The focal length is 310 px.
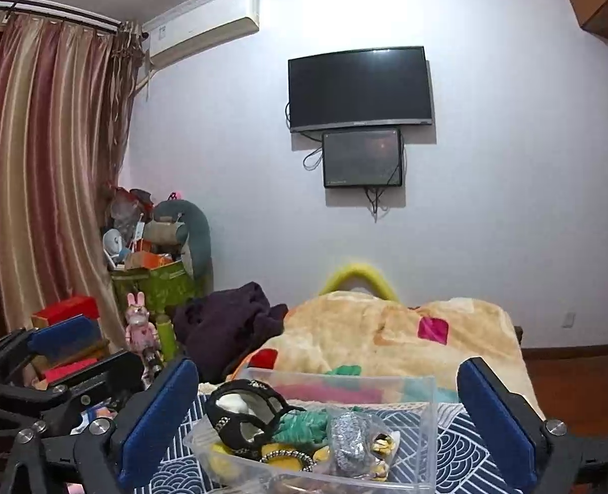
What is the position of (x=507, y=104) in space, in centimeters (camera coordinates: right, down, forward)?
(104.0, -78.0, 125.3)

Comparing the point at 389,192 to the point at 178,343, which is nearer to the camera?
the point at 178,343

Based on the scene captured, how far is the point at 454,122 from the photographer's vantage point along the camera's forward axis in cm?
137.6

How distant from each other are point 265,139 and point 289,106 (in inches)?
9.91

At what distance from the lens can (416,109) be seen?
136.7 cm

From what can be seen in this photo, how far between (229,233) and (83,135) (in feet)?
4.165

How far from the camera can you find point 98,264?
5.354ft

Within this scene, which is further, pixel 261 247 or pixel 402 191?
pixel 261 247

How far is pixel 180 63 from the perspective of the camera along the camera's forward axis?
72.86 inches

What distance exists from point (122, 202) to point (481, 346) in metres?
2.172

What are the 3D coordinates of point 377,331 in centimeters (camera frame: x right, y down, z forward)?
(19.9, 22.7, 80.4)

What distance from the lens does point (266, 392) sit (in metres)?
0.371

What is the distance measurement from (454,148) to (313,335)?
1188 millimetres

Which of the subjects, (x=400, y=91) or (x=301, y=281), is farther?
(x=301, y=281)

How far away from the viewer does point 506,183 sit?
1332 millimetres

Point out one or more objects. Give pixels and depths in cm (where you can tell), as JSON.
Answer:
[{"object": "clear plastic box", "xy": [423, 444]}, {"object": "green scrunchie", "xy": [302, 427], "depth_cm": 30.7}, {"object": "silver scrunchie", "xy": [353, 437], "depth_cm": 23.7}, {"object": "beige blanket", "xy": [385, 329], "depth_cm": 80.3}]

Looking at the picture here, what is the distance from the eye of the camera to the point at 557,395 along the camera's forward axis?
3.433 feet

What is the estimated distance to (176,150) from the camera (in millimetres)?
1941
